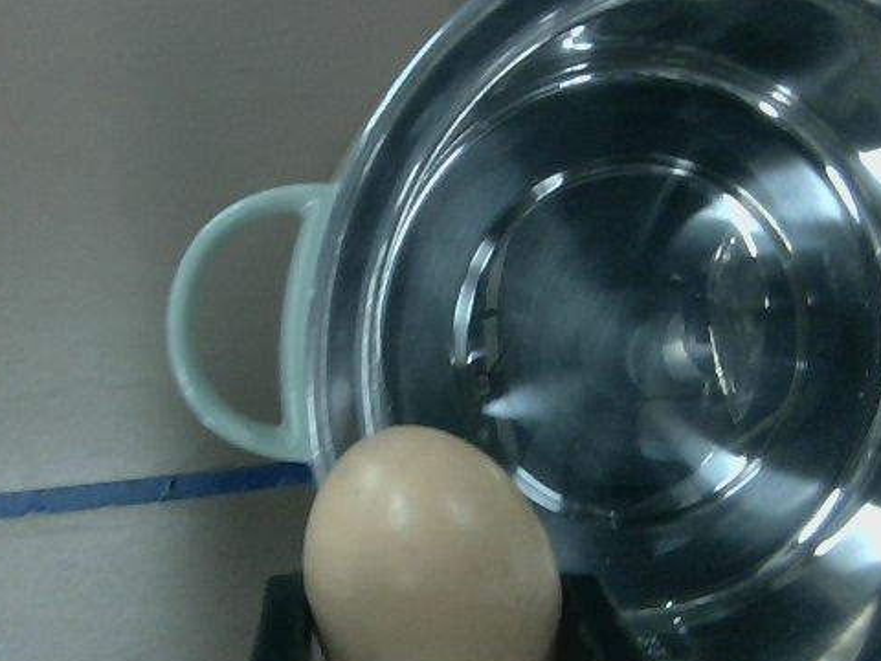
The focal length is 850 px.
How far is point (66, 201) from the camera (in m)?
0.33
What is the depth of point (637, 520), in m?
0.30
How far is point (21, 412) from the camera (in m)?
0.32
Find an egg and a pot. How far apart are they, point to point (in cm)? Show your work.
Egg: pixel (432, 588), depth: about 13.8 cm
Pot: pixel (624, 246), depth: about 29.7 cm
Difference in the image plane: about 10.5 cm
Depth difference = 29.7 - 13.8 = 15.9 cm
Distance = sqrt(difference in the image plane^2 + depth difference^2) = sqrt(10.5^2 + 15.9^2) = 19.1 cm
